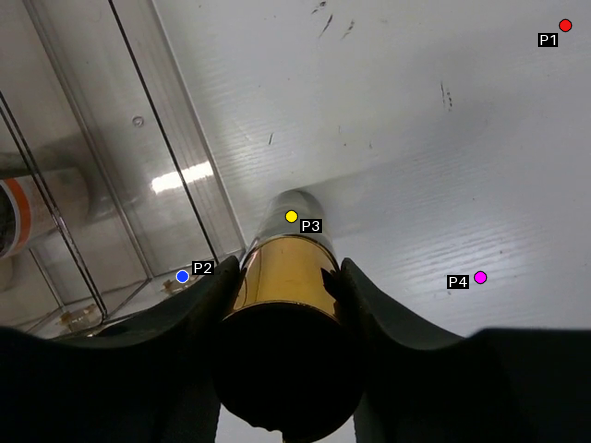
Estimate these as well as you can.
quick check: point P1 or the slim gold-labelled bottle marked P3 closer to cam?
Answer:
The slim gold-labelled bottle marked P3 is nearer the lens.
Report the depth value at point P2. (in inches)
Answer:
Around 10.6 inches.
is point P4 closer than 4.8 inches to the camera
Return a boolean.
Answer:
False
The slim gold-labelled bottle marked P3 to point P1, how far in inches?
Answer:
Roughly 8.2 inches in a straight line.
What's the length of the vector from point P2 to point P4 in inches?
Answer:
Just about 8.6 inches.
